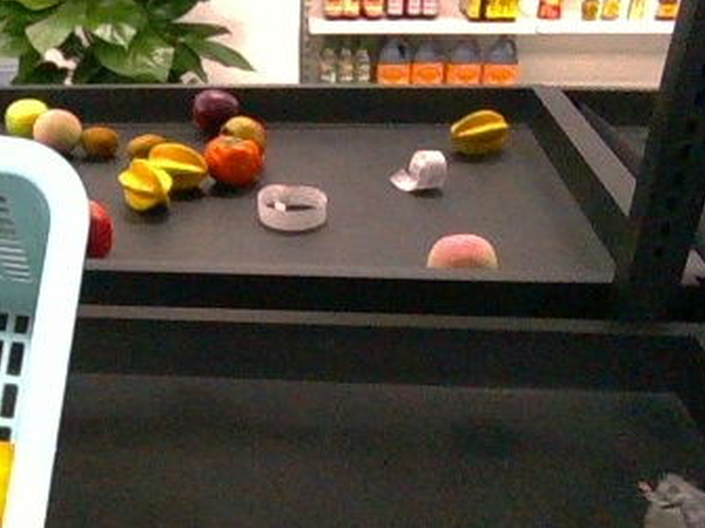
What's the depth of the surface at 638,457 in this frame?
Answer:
about 77.1 cm
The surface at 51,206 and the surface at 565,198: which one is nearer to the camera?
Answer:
the surface at 51,206
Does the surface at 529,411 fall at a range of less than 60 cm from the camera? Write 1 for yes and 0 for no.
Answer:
0
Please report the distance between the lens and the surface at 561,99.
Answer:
about 152.3 cm
